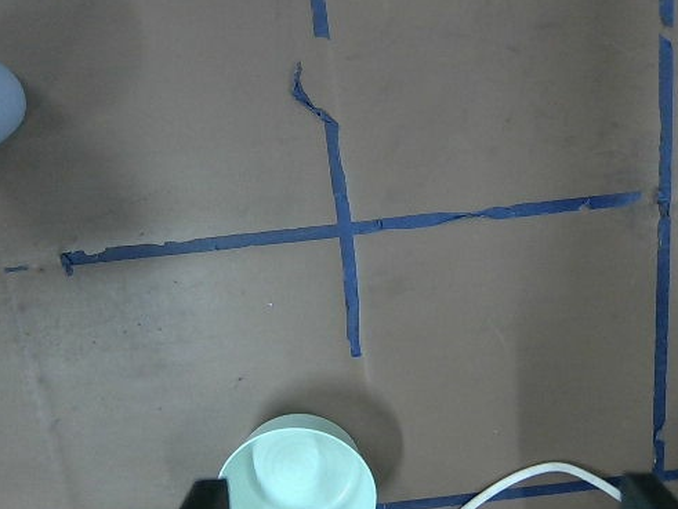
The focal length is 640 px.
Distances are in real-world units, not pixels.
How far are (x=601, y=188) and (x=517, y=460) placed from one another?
0.748 feet

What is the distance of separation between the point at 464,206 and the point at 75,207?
0.278 metres

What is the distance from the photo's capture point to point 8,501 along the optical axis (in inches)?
20.78

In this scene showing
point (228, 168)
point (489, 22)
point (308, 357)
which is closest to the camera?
point (489, 22)

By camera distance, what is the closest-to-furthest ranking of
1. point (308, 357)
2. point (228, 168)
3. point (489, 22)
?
point (489, 22) < point (228, 168) < point (308, 357)

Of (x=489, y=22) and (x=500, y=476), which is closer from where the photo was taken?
(x=489, y=22)

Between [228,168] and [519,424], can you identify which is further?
[519,424]

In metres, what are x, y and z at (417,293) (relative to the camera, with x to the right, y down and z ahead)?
(0.059, 0.029, 0.476)

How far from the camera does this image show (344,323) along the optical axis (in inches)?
19.04

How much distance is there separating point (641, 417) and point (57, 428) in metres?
0.462

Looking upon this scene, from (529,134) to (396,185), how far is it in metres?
0.101

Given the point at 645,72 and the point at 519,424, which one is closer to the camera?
the point at 645,72

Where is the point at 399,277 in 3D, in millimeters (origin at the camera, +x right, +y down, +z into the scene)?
(45, 18, 474)

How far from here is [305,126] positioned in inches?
17.62

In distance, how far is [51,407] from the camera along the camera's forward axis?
1.659ft

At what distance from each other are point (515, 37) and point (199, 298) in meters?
0.292

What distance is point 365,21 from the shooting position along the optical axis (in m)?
0.429

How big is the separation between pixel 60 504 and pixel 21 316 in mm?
161

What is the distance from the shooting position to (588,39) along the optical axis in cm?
42.8

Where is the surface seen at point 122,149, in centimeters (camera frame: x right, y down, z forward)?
(-15.0, -7.3, 45.4)

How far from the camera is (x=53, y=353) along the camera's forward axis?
19.47 inches

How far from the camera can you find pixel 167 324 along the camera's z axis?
1.597ft

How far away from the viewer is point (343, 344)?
488 millimetres
